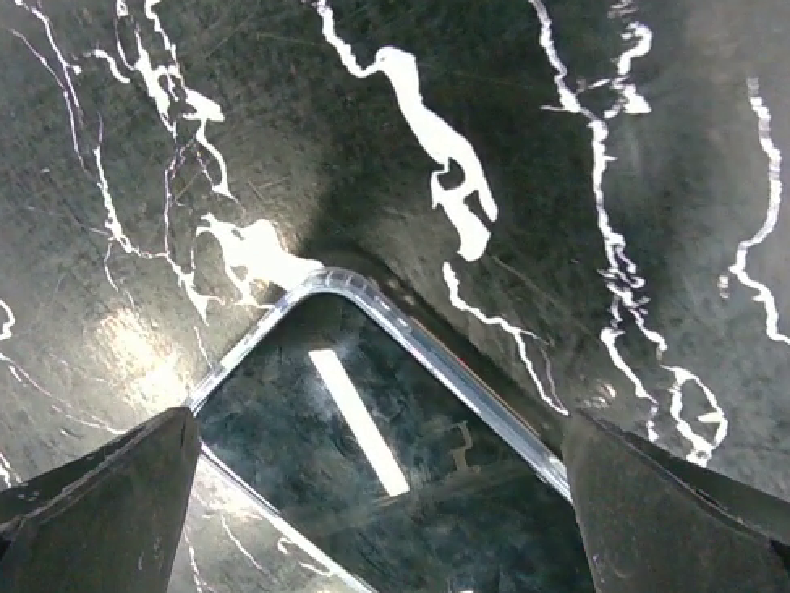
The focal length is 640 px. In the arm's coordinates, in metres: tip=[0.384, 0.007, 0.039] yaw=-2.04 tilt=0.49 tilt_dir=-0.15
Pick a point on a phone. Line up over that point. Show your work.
Phone: pixel (352, 425)
Where the gripper would land: (390, 384)
Gap right in the image ≈ -0.010 m
Gap up in the image ≈ -0.014 m
Image right, in the arm's axes = (cos(yaw), sin(yaw)) = (cos(-2.04), sin(-2.04)) = (-0.452, -0.892)
Image up, in the arm's axes = (-sin(yaw), cos(yaw)) = (0.892, -0.452)
Move = gap right × image right + gap up × image up = -0.010 × (-0.452, -0.892) + (-0.014) × (0.892, -0.452) = (-0.008, 0.015) m
Goal = tip + move = (0.384, 0.007) + (-0.008, 0.015) = (0.376, 0.022) m
Distance to move = √((-0.008)² + 0.015²) = 0.017 m
Lined up before the move (within 0.02 m)? 0.017 < 0.02, so yes
